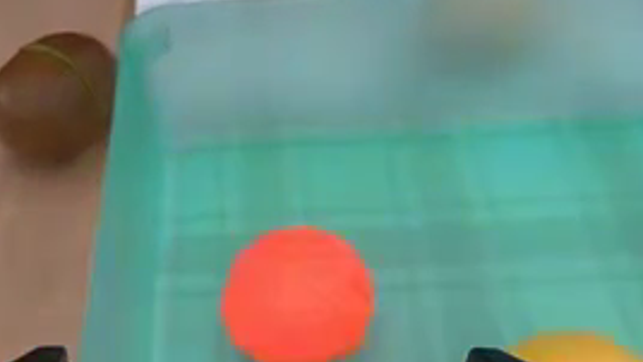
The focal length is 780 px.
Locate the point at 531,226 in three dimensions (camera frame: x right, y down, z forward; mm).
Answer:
(80, 19, 320)

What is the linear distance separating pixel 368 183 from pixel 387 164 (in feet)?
0.045

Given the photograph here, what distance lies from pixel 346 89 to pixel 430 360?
127mm

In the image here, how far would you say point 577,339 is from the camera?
24.3cm

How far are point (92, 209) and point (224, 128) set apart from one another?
0.069 m

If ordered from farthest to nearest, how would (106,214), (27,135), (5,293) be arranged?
(27,135), (5,293), (106,214)

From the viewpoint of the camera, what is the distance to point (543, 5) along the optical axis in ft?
1.088

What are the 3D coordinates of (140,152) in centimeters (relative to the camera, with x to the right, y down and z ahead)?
(-7.2, -1.1, 30.2)

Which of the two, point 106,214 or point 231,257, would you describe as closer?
point 106,214

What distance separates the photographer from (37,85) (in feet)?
1.058

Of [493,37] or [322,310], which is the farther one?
[493,37]

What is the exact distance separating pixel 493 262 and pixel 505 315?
24 millimetres

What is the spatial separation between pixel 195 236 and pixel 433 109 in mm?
120

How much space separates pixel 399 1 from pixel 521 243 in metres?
0.107

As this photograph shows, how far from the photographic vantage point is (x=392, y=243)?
315mm

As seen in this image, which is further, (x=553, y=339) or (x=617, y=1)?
(x=617, y=1)

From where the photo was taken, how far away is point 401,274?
1.000ft

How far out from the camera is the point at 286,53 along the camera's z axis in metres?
0.332

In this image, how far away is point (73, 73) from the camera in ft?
1.077

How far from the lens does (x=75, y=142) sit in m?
0.338

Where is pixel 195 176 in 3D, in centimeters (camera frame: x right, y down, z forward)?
(-5.6, -0.2, 33.9)

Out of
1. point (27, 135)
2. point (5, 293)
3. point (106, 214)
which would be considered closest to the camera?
point (106, 214)

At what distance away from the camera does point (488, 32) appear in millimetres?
338
